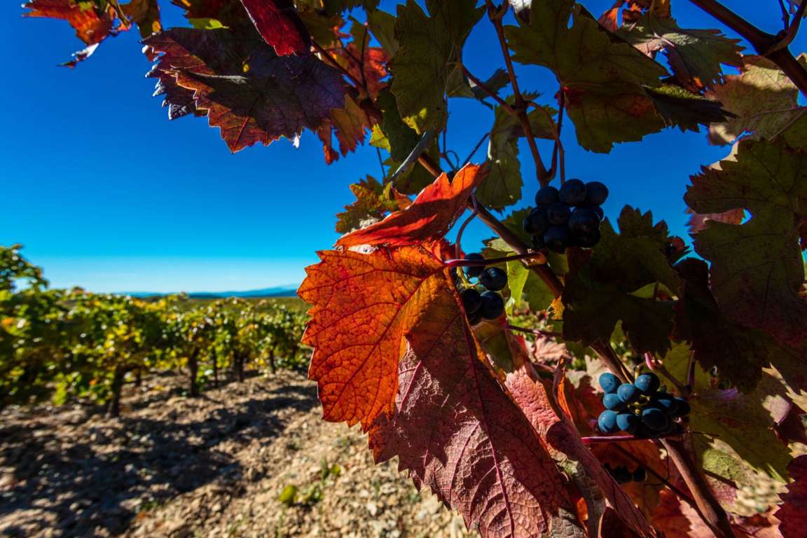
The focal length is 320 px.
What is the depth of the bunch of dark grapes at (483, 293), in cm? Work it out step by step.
Endpoints: (475, 253), (475, 325)
Real size ≈ 4.6 cm
Apparent size = 325 − 253 = 72 px
Distance from the camera = focal length × real size / apparent size = 320 × 4.6 / 72 = 20.4 cm
